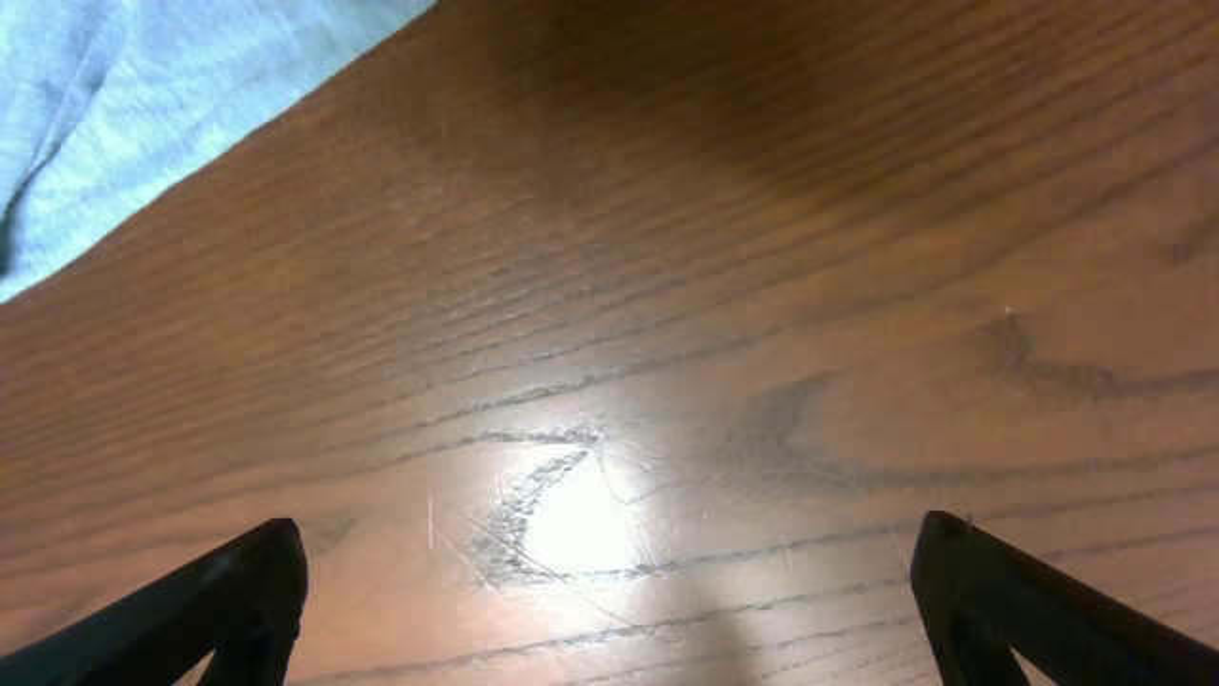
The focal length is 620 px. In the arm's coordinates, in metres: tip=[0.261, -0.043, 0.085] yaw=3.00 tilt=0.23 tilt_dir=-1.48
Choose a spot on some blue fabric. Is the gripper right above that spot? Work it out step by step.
Blue fabric: at (141, 79)
Where the gripper would land: (622, 387)
Offset right in the picture: about -0.140 m
Offset up in the picture: about 0.091 m
Picture right, in the arm's axes = (cos(yaw), sin(yaw)) = (cos(3.00), sin(3.00)) = (-0.990, 0.141)
Picture up, in the arm's axes = (-sin(yaw), cos(yaw)) = (-0.141, -0.990)
Move = offset right * picture right + offset up * picture up = -0.140 * (-0.990, 0.141) + 0.091 * (-0.141, -0.990) = (0.126, -0.110) m
Goal = tip + move = (0.261, -0.043) + (0.126, -0.110) = (0.387, -0.153) m
Distance to move = sqrt(0.126^2 + (-0.110)^2) = 0.167 m
Lined up (within 0.02 m)? 0.167 >= 0.02, so no
